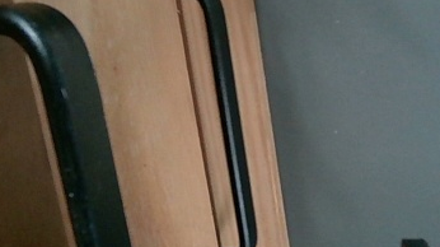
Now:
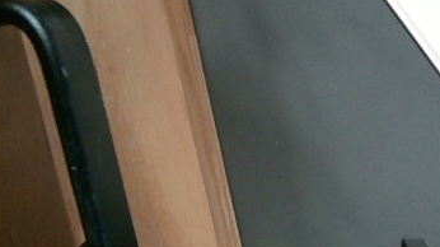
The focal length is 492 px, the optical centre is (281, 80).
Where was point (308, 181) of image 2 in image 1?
[366, 174]
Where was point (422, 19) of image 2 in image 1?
out of view
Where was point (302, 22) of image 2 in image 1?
[375, 6]
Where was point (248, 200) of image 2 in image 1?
[299, 189]
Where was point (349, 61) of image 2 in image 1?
[424, 52]
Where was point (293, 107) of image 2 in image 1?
[356, 96]
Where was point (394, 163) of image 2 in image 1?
out of view
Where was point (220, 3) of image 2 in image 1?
out of view
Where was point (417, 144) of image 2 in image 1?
out of view
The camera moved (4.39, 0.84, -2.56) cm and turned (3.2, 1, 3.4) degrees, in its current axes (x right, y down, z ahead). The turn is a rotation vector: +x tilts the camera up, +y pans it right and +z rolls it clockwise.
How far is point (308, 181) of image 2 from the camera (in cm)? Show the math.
Same point in image 1: (366, 174)
Lens distortion: small
Corrected for the turn = (366, 174) rotated by (-3.2, -1, -3.4) degrees = (364, 197)
Disparity in x = 364 − 308 = 56 px
Pixels from centre = 364 − 281 = 83 px
Depth = (focal length × move right − pixels from centre × move ahead) ÷ disparity = (492 × 4.39 − 83 × (-2.56)) ÷ 56 = (2159.88 − (-212.48)) ÷ 56 = 2372.36 ÷ 56 = 42.4 cm
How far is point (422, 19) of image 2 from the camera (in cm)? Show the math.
Same point in image 1: out of view, so can't triangulate
Depth by eye ≈ 35.6 cm
